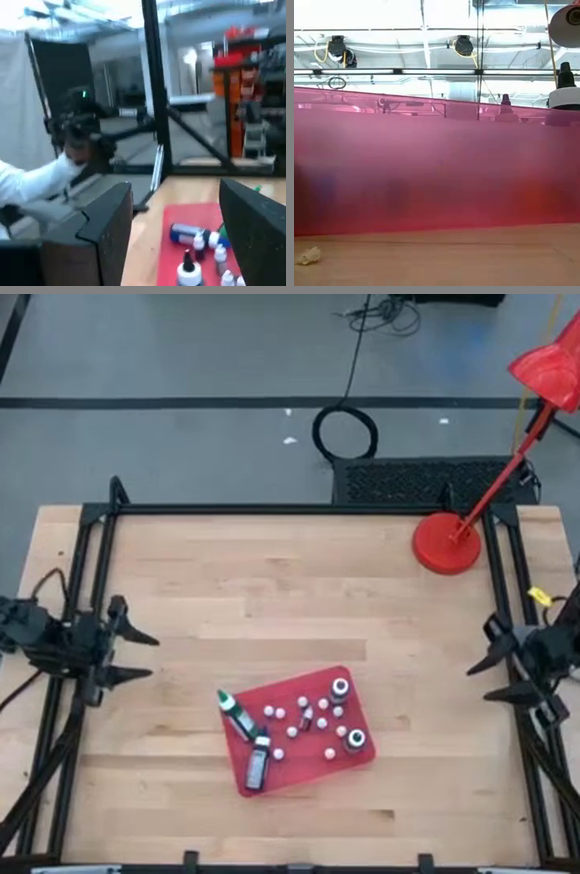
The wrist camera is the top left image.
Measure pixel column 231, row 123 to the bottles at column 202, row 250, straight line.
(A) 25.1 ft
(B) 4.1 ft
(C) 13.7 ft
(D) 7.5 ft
(D) 7.5 ft
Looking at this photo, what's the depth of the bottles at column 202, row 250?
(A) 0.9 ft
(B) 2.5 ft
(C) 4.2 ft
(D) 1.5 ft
(D) 1.5 ft
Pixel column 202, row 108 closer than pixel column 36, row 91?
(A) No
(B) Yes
(A) No
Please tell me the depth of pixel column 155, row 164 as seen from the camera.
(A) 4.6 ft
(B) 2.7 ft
(B) 2.7 ft
